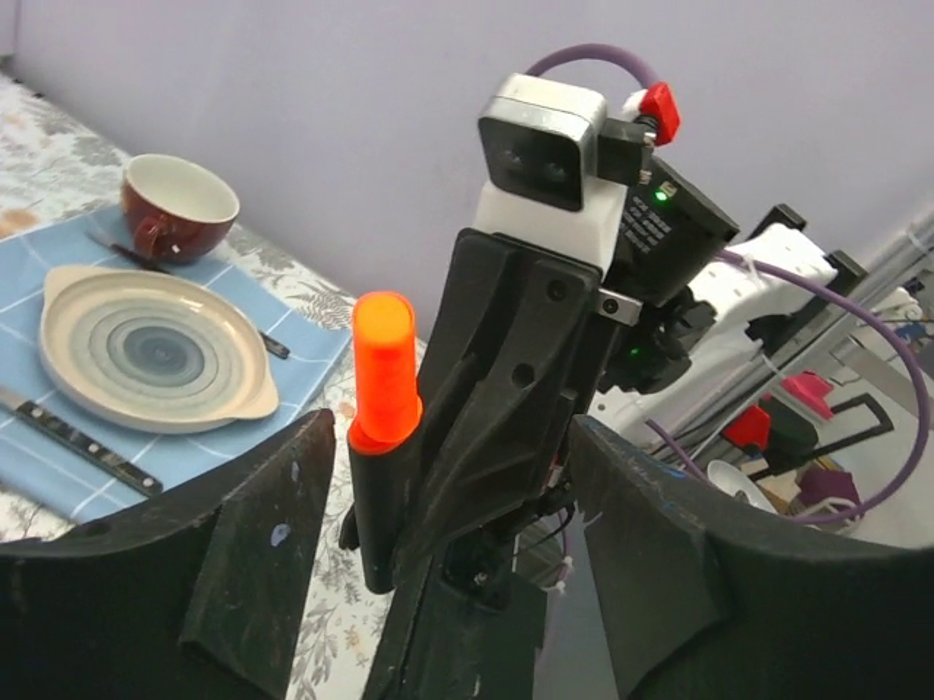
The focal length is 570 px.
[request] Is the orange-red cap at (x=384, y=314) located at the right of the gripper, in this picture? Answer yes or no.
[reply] No
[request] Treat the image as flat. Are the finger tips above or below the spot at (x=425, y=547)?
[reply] Above
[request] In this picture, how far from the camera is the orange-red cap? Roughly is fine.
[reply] 0.14m
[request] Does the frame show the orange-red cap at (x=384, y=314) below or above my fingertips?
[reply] Above
